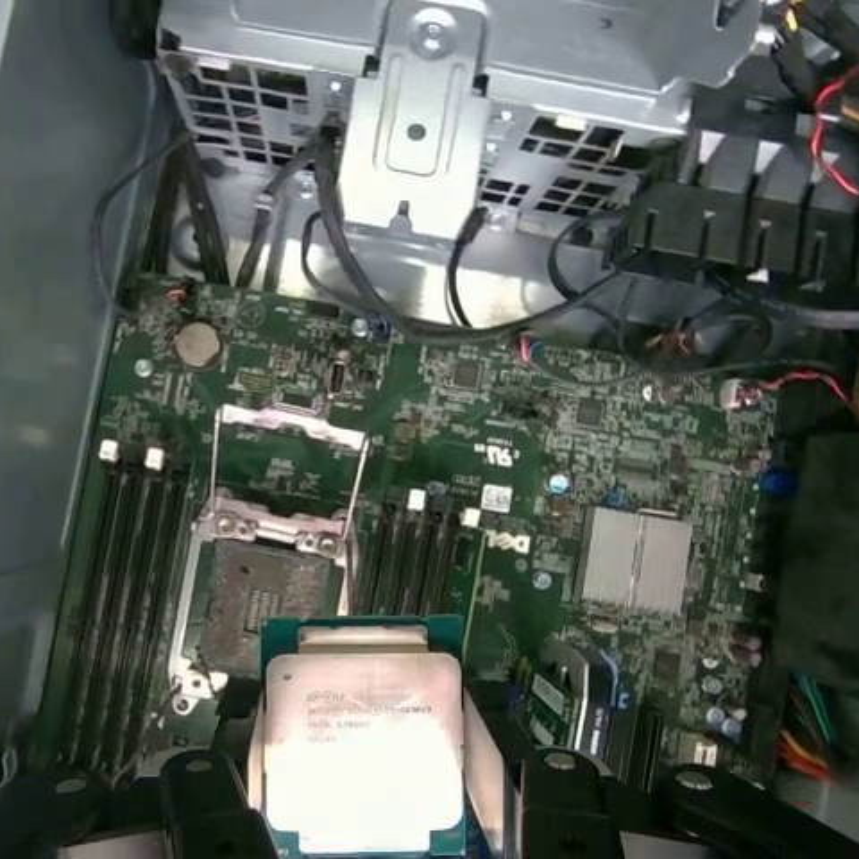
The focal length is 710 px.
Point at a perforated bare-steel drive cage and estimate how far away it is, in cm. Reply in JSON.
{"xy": [518, 106], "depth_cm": 25.2}
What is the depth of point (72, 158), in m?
0.25
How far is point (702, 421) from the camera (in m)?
0.32
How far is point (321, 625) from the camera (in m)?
0.16
